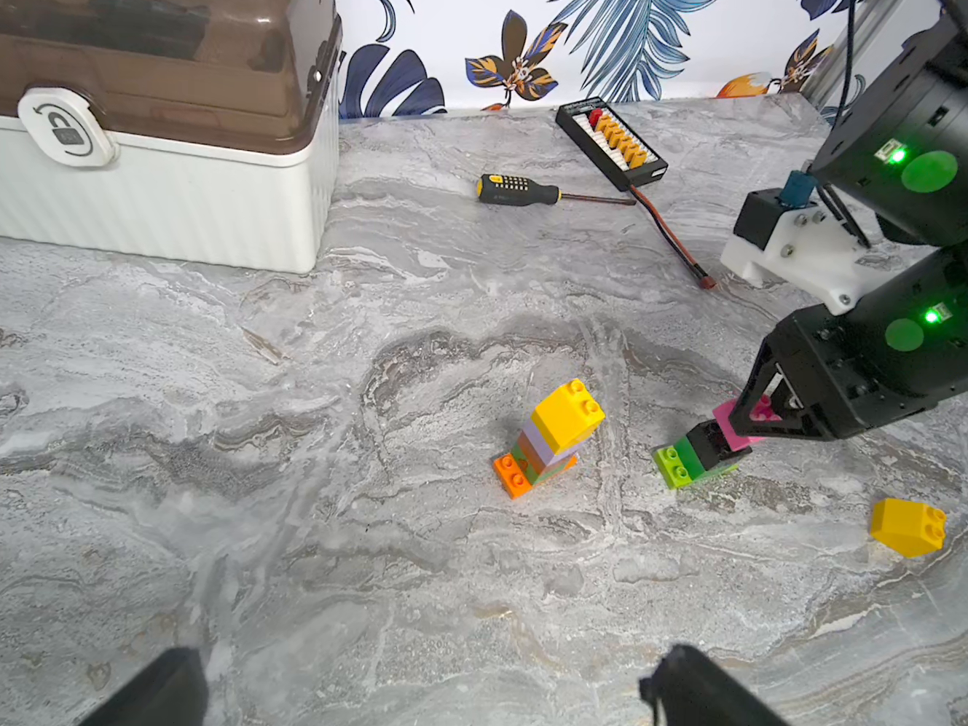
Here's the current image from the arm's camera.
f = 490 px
### Is the yellow top brick located at (568, 415)'s width under 2 inches? Yes or no?
yes

### The yellow top brick located at (568, 415) or the green brick located at (670, 464), which one's closer? Reply in plain English.
the yellow top brick

### Depth of the yellow-and-black screwdriver from the viewer in inches? Reply in plain English.
The camera is 20.9 inches from the yellow-and-black screwdriver.

